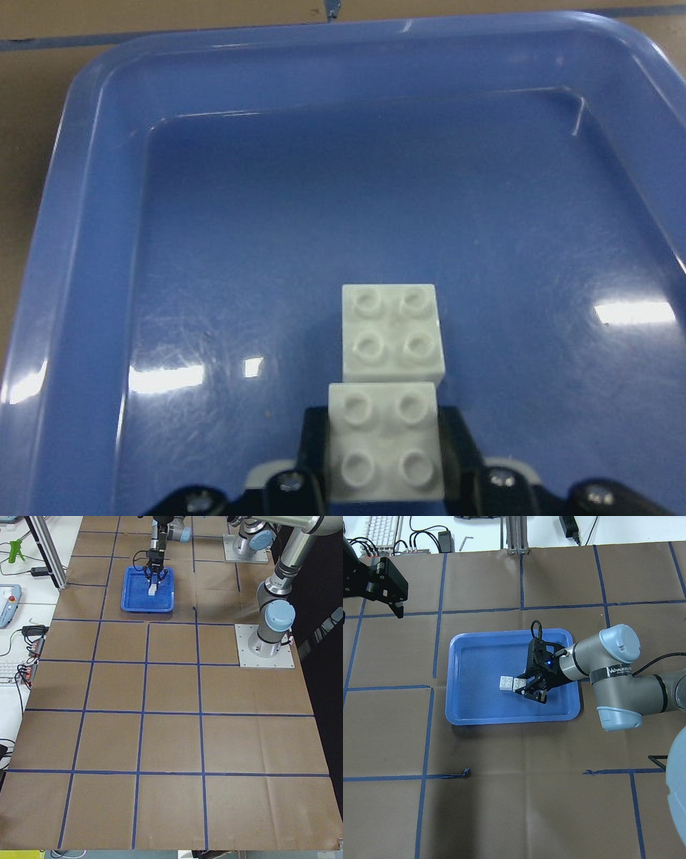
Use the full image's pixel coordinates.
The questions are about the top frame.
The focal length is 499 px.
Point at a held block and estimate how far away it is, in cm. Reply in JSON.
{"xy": [384, 441], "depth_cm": 14.1}
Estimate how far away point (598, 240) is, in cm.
20.9
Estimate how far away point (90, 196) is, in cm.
18.5
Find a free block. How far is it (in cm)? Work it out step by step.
Position in the image: (392, 335)
Endpoints: (342, 334), (441, 334)
Apparent size = 441 - 342 = 99 px
Real size ~ 3.2 cm
Depth = focal length * real size / apparent size = 499 * 3.2 / 99 = 16.1 cm
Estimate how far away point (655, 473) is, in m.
0.16
